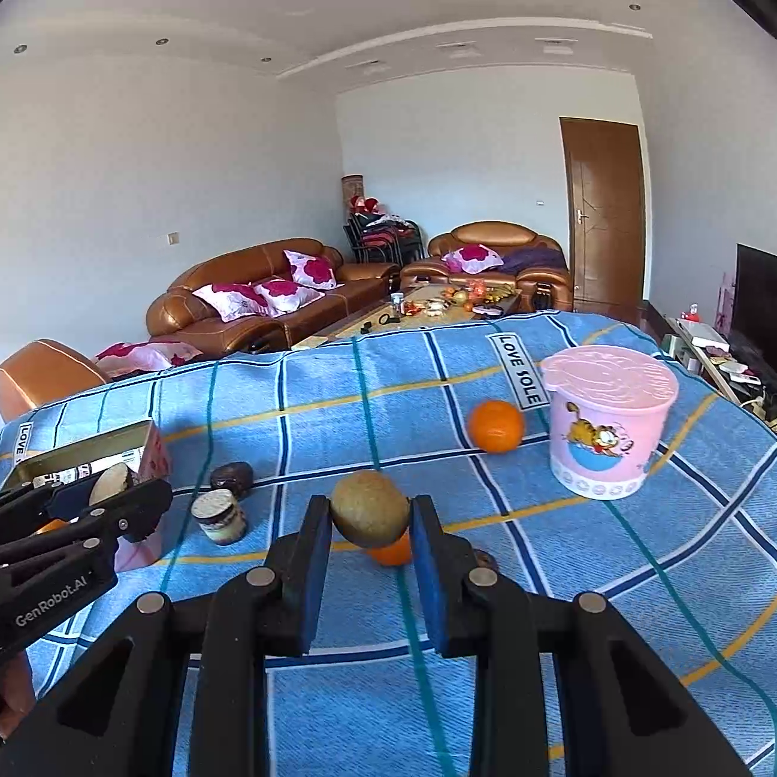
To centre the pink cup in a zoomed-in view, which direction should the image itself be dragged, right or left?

left

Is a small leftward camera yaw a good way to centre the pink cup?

no

